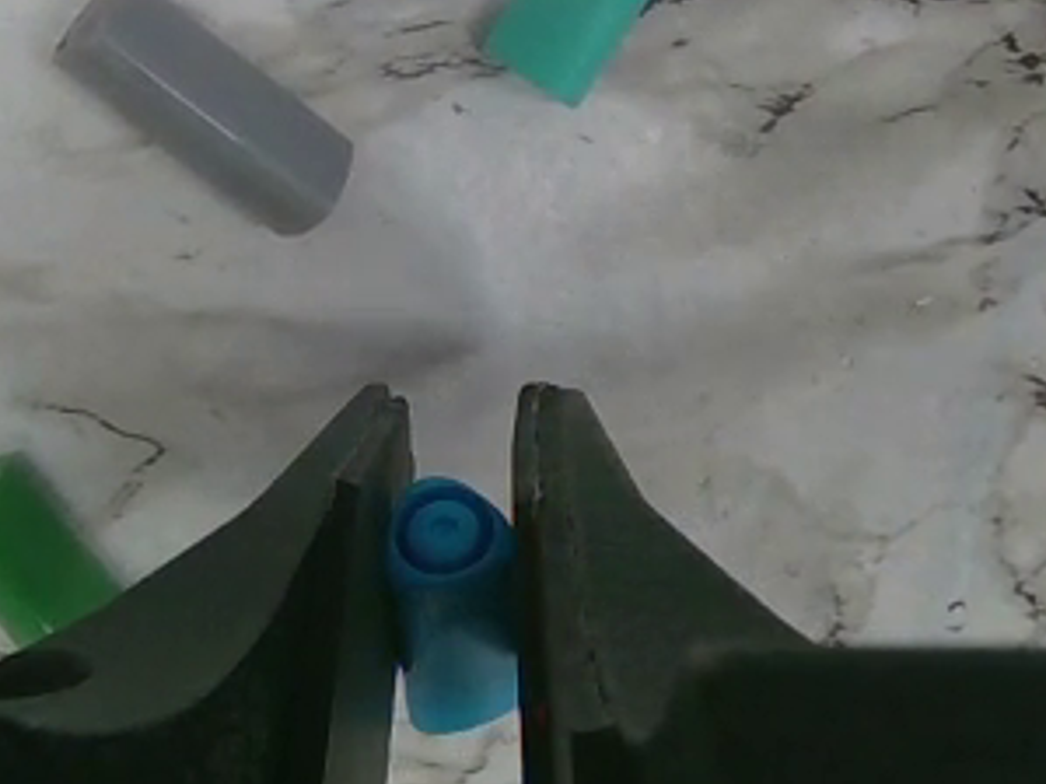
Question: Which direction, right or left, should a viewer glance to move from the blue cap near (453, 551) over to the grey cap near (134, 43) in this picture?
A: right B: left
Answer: B

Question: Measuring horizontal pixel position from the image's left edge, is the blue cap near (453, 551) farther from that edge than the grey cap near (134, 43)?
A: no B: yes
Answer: B

